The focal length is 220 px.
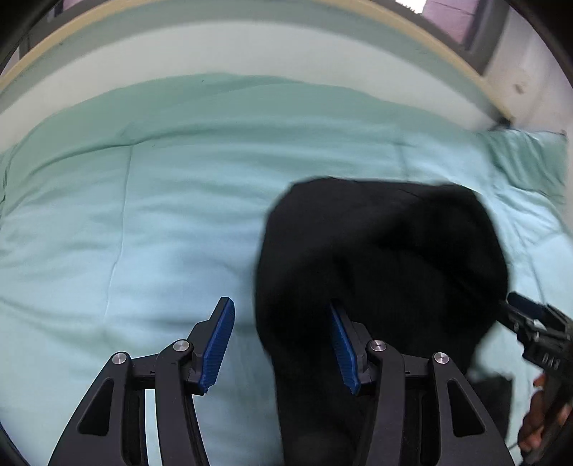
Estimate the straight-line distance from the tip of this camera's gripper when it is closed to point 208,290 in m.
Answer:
0.087

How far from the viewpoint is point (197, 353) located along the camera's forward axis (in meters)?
0.072

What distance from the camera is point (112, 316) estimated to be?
154 mm

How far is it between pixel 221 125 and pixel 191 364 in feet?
0.888

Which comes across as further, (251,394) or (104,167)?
(104,167)

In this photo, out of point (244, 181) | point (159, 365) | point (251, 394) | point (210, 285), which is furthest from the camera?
point (244, 181)

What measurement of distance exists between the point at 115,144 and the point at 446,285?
1.410 ft

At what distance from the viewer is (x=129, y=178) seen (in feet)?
0.692

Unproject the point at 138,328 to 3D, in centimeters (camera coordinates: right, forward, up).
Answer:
(-12.8, 15.8, -7.4)

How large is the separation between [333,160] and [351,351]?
24.5 centimetres

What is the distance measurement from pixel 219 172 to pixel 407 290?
0.224 metres

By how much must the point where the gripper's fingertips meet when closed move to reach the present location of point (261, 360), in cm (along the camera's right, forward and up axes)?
(-1.7, 3.7, -6.1)

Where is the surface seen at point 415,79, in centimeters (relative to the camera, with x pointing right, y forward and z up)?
(27.4, 29.8, 34.0)

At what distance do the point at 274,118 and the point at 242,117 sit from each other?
0.042 m

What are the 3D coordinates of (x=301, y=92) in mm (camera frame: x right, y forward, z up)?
(29, 283, 235)

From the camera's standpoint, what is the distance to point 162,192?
0.213 meters

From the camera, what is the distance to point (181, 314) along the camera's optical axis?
0.568 feet

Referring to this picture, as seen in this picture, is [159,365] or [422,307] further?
[422,307]

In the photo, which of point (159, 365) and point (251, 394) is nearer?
point (159, 365)

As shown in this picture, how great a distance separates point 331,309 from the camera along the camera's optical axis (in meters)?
0.103

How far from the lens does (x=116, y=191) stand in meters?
0.202

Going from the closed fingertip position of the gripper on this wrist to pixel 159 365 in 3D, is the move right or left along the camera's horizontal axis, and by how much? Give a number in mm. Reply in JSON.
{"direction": "left", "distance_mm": 43}

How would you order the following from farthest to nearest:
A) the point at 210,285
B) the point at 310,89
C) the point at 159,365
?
1. the point at 310,89
2. the point at 210,285
3. the point at 159,365

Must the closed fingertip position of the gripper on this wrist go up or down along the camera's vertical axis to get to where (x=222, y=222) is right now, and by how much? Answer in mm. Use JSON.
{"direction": "up", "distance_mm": 57}

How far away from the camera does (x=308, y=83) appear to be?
0.961 ft

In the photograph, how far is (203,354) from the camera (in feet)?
0.236

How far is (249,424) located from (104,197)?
283 mm
